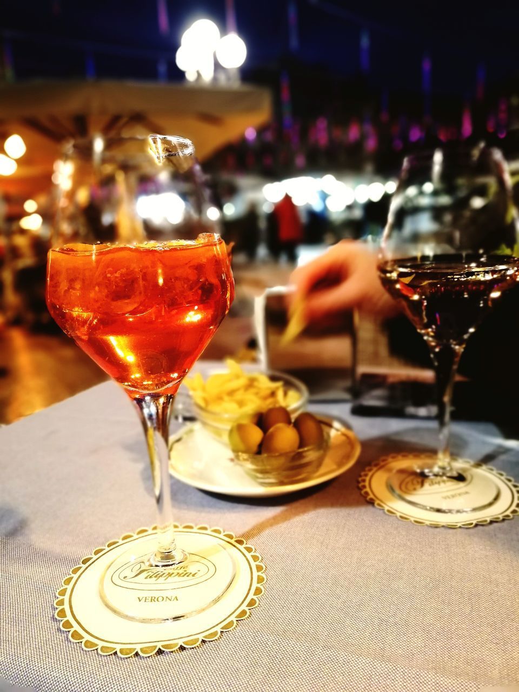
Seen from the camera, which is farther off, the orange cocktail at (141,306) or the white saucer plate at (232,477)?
The white saucer plate.
